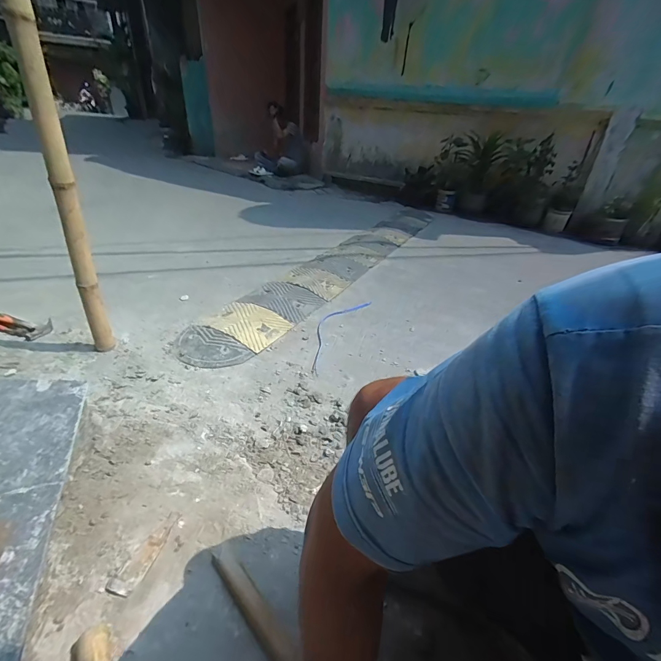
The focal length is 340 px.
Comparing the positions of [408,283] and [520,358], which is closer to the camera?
[520,358]

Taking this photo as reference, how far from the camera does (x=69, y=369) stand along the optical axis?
3.634ft

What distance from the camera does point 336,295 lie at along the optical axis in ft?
5.476

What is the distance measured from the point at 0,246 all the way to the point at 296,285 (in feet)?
5.985

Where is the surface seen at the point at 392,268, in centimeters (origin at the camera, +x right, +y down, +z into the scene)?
(37.6, -37.3, 207.1)

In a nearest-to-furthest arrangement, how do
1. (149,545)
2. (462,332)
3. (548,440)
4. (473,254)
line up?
(548,440) < (149,545) < (462,332) < (473,254)

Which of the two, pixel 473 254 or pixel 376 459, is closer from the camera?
pixel 376 459

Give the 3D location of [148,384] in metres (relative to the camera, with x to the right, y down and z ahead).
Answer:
(-0.561, 0.168, 1.061)

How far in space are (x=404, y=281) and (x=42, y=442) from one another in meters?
1.755

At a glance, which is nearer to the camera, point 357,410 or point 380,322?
point 357,410

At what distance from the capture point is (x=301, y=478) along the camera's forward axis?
0.800m

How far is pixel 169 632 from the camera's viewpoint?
1.622 ft

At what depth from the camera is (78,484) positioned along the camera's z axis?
658 millimetres

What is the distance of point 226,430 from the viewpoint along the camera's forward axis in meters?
0.898

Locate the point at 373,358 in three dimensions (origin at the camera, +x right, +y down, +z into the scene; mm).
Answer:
(158, 102, 1255)

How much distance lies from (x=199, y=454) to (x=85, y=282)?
0.690 m

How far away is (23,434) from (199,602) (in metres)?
0.441

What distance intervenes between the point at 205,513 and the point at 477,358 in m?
0.652

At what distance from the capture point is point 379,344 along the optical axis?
132.8cm

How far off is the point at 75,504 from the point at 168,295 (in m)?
1.105

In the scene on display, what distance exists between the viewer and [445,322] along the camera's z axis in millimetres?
1493

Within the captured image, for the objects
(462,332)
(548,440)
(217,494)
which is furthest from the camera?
(462,332)

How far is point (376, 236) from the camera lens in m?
2.453
